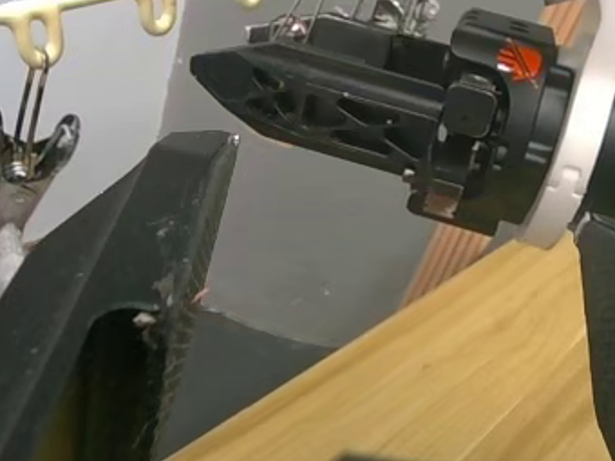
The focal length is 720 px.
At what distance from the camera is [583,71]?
0.579ft

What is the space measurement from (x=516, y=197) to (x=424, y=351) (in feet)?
0.979

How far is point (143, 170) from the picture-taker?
0.266 feet

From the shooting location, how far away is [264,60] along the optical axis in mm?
186

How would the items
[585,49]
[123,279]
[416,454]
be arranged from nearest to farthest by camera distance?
[123,279], [585,49], [416,454]

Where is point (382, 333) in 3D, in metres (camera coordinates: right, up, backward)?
(0.051, -0.069, -0.490)

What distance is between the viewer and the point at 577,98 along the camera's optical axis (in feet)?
0.582

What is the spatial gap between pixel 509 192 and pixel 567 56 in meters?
0.041

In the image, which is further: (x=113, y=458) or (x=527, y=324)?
(x=527, y=324)

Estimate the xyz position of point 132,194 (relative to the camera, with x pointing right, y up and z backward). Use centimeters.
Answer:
(-1.8, 0.4, -7.7)

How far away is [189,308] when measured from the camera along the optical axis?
0.239 ft

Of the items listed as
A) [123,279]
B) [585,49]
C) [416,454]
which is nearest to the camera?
[123,279]

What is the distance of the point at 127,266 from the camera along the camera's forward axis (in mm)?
68

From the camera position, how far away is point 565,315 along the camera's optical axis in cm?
50.3

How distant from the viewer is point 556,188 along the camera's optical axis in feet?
0.607

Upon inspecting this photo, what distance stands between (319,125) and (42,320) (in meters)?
0.133

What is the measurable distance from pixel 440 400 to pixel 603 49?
0.310 m

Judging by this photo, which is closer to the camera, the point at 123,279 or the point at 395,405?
the point at 123,279

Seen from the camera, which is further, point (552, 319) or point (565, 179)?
point (552, 319)

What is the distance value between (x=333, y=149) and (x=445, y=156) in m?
0.030

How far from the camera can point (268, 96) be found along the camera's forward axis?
190 mm

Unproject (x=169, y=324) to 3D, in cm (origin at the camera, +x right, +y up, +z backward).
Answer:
(-1.2, -0.8, -6.5)

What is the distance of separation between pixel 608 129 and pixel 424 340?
319 mm
